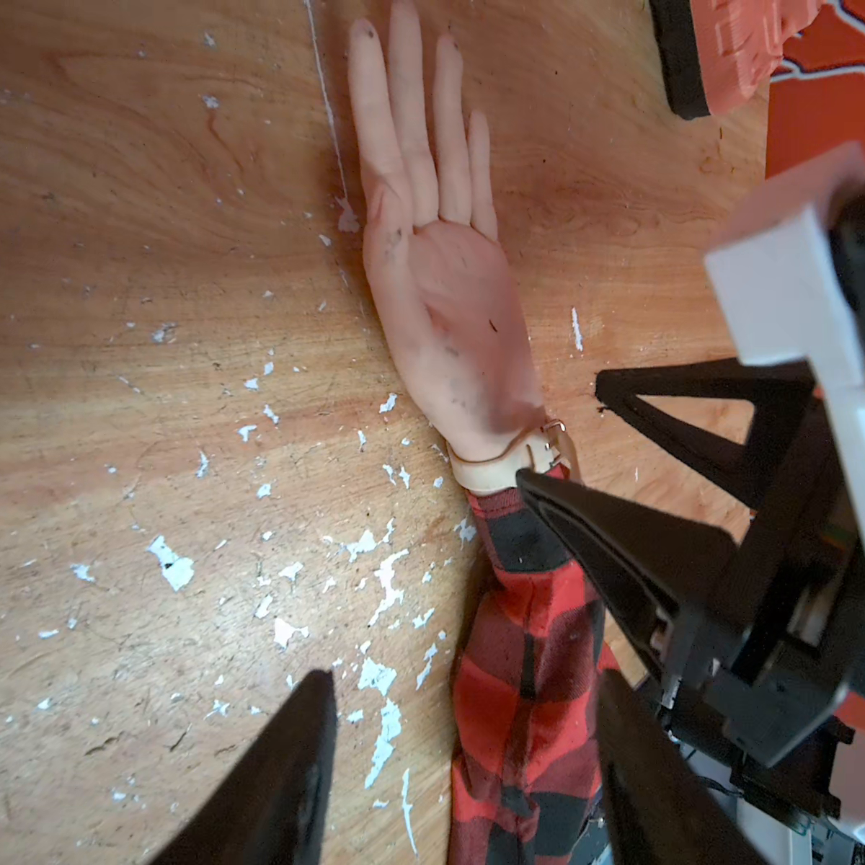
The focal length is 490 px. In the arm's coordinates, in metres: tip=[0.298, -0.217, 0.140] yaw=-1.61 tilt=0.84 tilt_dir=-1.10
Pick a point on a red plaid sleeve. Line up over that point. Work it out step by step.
Red plaid sleeve: at (528, 782)
Going straight down, the gripper lands at: (236, 541)
Gap right in the image ≈ 0.113 m
Gap up in the image ≈ -0.129 m
Image right, in the arm's axes = (cos(yaw), sin(yaw)) = (cos(-1.61), sin(-1.61)) = (-0.039, -0.999)
Image up, in the arm's axes = (-sin(yaw), cos(yaw)) = (0.999, -0.039)
Move = gap right · image right + gap up · image up = 0.113 · (-0.039, -0.999) + (-0.129) · (0.999, -0.039) = (-0.133, -0.108) m
Target = tip + move = (0.298, -0.217) + (-0.133, -0.108) = (0.165, -0.325) m
Length of the move = √((-0.133)² + (-0.108)²) = 0.171 m
Lined up to begin with (within 0.02 m)? 0.171 ≥ 0.02, so no
